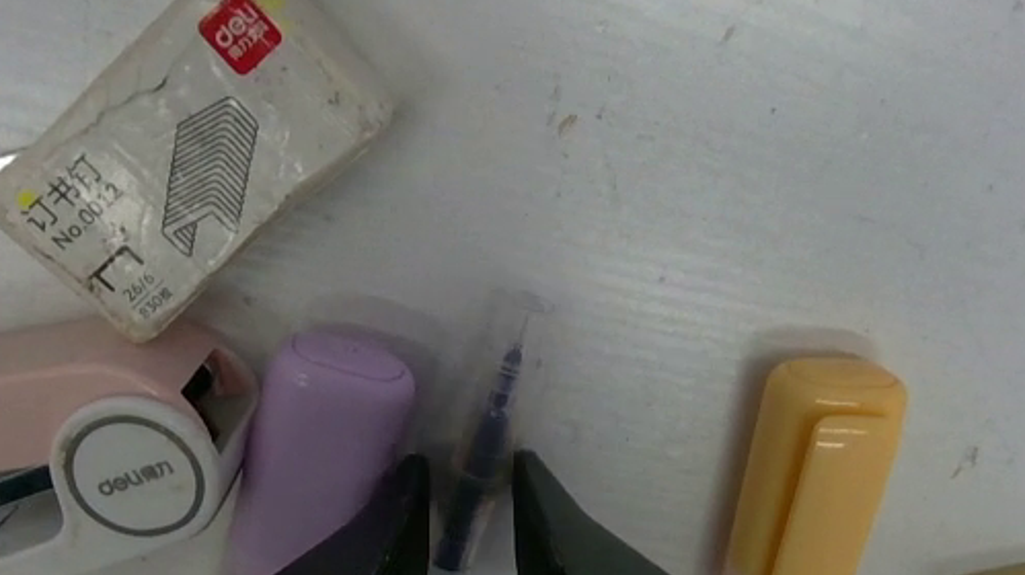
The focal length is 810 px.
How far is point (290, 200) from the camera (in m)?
0.116
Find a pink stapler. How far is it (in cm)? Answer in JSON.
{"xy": [31, 438], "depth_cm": 12.0}
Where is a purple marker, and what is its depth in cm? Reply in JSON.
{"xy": [319, 448], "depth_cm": 12.8}
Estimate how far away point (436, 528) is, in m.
0.155
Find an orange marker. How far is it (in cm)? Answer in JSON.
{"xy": [816, 479], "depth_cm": 13.5}
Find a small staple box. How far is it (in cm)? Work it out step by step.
Position in the image: (185, 130)
Edge pixels: (59, 276), (325, 16)
Size in pixels = √((325 − 59)² + (276 − 16)²) = 372 px
Physical size ≈ 5.3 cm
Depth = focal length × physical size / size in pixels = 810 × 5.3 / 372 = 11.5 cm
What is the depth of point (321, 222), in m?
0.131
